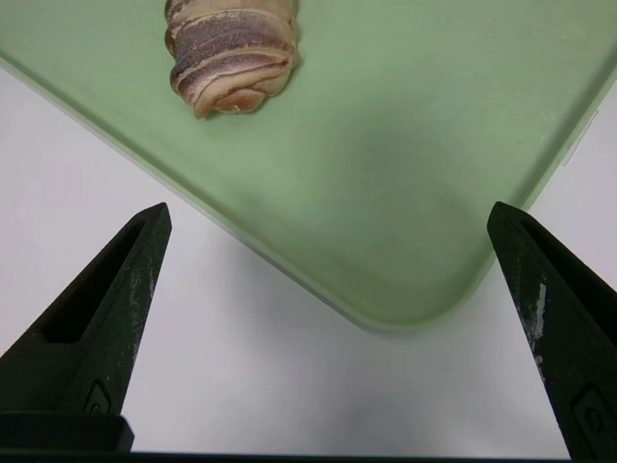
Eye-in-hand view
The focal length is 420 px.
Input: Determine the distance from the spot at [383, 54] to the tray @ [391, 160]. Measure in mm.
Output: around 61 millimeters
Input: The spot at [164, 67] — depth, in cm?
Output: around 25 centimeters
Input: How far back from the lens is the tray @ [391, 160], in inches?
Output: around 8 inches
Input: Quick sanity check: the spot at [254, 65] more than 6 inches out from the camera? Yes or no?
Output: yes
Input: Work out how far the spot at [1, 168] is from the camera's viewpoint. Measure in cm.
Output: around 26 centimeters
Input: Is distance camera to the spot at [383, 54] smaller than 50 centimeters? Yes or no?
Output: yes
